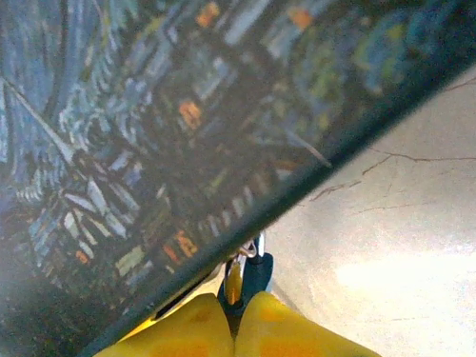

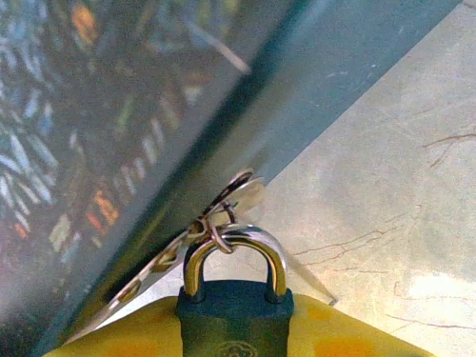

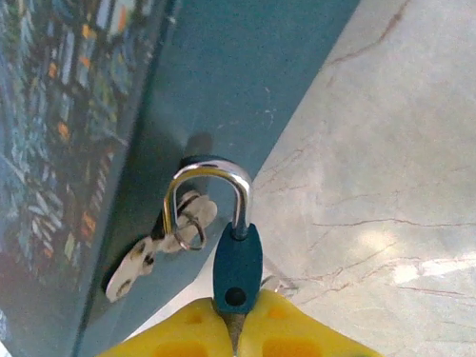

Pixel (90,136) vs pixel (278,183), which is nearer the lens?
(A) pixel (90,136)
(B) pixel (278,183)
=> A
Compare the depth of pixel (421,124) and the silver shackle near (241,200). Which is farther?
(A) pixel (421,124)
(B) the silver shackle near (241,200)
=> A
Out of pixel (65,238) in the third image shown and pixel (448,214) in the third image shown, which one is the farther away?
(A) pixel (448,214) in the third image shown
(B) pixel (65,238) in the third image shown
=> A
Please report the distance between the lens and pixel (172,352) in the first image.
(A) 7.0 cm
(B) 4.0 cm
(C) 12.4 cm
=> A
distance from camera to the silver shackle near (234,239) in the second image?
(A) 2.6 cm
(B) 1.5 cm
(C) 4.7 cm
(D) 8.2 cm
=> D
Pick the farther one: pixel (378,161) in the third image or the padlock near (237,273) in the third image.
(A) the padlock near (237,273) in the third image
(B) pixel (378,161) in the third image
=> B
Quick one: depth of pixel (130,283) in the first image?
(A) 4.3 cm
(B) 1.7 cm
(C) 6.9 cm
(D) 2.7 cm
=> C
